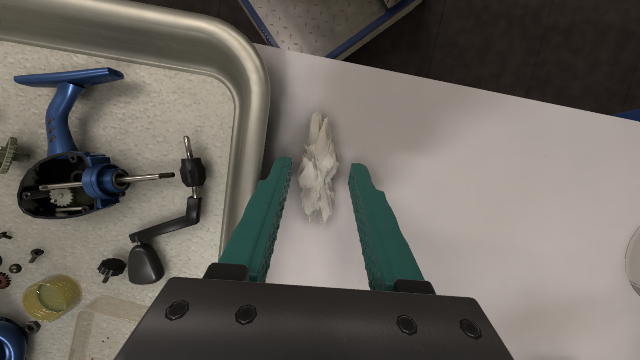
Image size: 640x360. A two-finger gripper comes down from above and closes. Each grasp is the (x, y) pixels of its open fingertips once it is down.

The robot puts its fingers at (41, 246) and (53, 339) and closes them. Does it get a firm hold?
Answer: Yes

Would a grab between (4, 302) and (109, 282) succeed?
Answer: No

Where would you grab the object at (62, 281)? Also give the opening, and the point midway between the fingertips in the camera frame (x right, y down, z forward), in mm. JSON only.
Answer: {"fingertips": [[44, 246], [72, 339]], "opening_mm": 76, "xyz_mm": [-196, 85, 175]}

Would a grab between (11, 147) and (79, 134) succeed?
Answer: No

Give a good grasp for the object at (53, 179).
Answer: [[43, 142], [111, 134]]

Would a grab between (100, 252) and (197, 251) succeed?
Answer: No

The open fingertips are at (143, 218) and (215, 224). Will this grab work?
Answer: No

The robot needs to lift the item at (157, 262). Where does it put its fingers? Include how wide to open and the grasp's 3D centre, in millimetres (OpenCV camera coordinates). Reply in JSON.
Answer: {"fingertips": [[154, 204], [211, 236]], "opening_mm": 46, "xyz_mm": [-100, 30, 172]}

